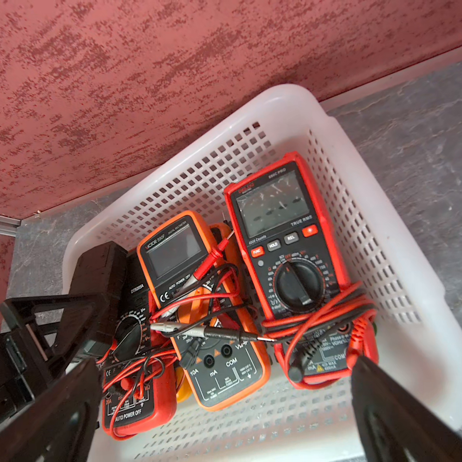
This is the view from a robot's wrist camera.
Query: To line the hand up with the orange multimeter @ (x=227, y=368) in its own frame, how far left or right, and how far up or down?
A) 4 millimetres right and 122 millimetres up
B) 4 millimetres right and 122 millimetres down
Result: B
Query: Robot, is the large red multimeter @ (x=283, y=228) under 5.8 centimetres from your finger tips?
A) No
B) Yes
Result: A
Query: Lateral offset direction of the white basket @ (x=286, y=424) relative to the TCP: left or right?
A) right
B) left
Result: A
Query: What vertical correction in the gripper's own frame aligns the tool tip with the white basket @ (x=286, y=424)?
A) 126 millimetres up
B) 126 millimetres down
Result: B
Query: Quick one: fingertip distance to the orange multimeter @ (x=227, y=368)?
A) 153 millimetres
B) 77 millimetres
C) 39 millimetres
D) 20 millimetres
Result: A
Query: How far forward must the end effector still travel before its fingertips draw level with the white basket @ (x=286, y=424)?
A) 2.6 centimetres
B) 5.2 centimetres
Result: B
